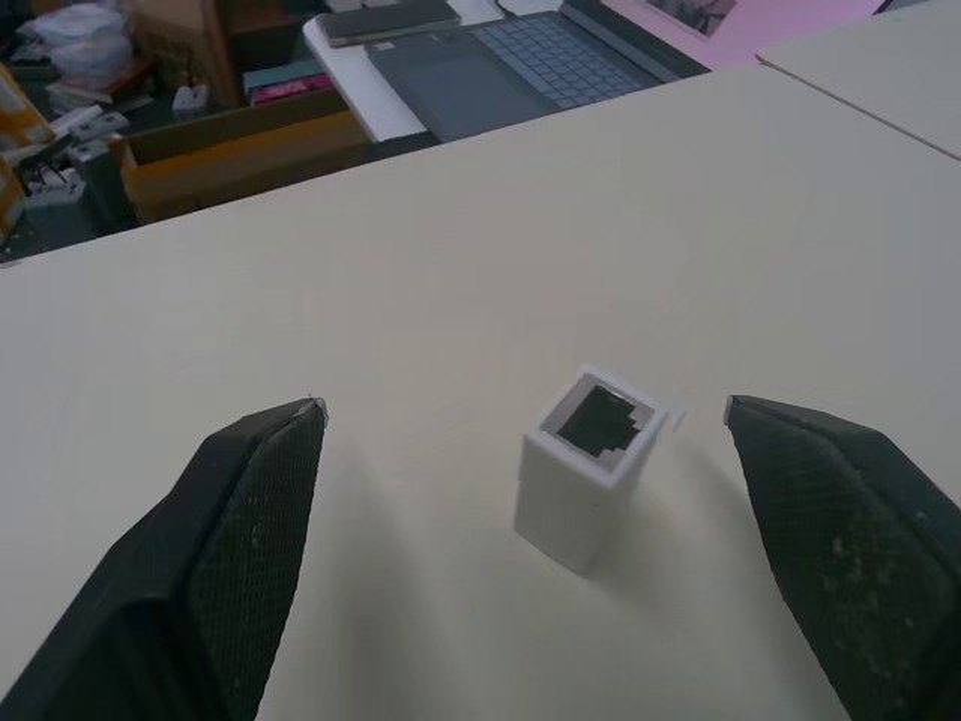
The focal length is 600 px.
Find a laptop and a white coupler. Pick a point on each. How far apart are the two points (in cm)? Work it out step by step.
Laptop: at (511, 62), depth ≈ 52.4 cm
White coupler: at (589, 467), depth ≈ 8.9 cm
Gap in the image plane ≈ 28.4 cm
Depth gap = 52.4 − 8.9 = 43.5 cm
Total distance = √(gap in the image plane² + depth gap²) = √(28.4² + 43.5²) = 52.0 cm
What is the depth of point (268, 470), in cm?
7.6
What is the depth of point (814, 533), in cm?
7.7
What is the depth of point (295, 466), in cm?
8.7
